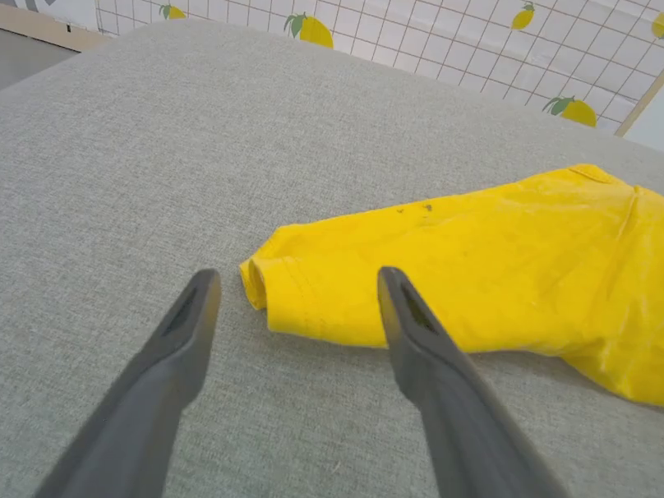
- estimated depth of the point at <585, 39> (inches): 31
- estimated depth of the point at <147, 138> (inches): 9
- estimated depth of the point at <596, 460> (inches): 6
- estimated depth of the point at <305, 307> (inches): 6
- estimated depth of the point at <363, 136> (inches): 11
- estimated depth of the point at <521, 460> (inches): 2
